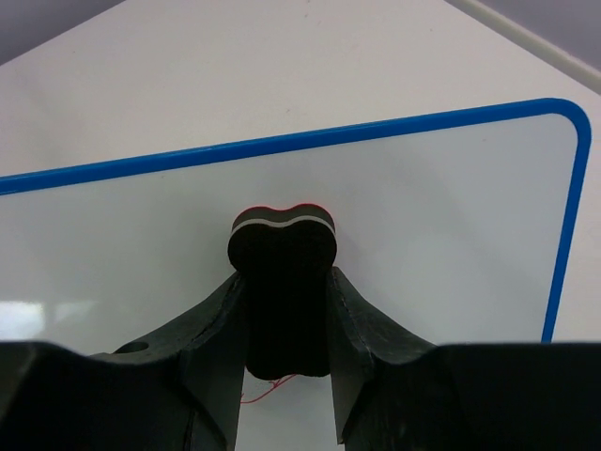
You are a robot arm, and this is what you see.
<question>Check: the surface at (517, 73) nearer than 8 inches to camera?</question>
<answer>Nope</answer>
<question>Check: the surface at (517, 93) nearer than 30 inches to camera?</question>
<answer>Yep</answer>
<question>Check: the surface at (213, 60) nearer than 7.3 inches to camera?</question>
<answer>Nope</answer>
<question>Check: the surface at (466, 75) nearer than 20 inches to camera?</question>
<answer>Yep</answer>
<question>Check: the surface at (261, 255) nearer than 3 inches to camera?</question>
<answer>Nope</answer>
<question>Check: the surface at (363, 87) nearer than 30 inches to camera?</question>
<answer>Yep</answer>
